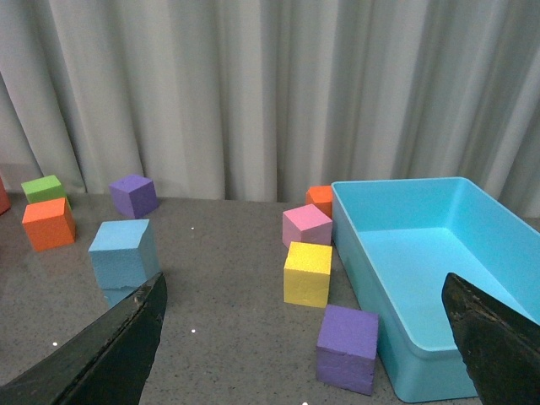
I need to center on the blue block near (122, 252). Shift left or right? Left
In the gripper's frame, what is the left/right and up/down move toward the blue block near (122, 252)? 17.8 cm to the left, 16.9 cm down
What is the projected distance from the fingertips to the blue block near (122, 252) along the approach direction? 23.0 cm
